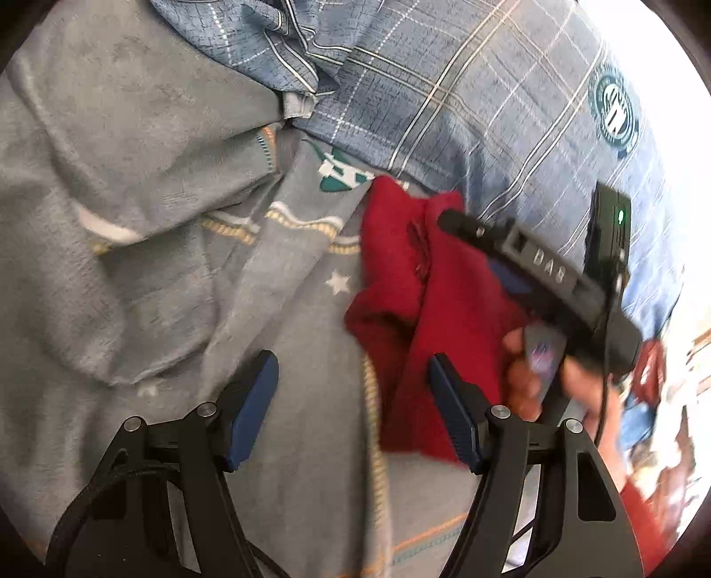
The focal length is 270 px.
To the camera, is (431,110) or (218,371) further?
(431,110)

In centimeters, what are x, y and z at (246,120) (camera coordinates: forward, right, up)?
(15.8, -7.5, 12.3)

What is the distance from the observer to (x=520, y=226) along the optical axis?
125 mm

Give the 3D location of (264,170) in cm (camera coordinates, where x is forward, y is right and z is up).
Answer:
(16.0, -5.7, 8.0)

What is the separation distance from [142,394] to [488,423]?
0.13 m

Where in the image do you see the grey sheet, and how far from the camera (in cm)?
(133, 223), 8.0 cm

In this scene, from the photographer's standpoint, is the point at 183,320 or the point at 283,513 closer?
the point at 283,513

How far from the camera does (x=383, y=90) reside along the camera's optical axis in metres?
0.23

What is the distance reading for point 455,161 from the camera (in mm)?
271

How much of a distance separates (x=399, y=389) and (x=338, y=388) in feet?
0.10

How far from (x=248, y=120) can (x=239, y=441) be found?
0.20 meters

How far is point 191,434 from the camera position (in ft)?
0.20

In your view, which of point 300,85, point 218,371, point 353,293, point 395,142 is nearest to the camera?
point 218,371

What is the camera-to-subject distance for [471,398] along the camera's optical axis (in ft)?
0.28

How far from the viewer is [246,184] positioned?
0.485ft

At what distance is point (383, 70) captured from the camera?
8.46 inches

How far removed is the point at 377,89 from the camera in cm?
23.0

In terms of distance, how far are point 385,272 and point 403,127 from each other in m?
0.20
